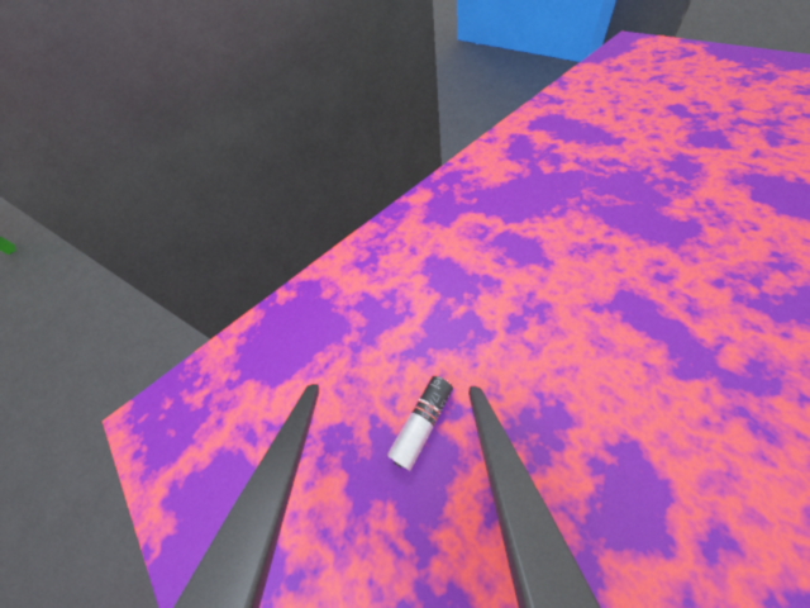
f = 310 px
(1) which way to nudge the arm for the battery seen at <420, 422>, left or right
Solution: right
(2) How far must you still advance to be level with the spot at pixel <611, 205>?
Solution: approximately 5.4 in
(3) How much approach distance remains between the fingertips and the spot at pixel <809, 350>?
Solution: approximately 0.6 in
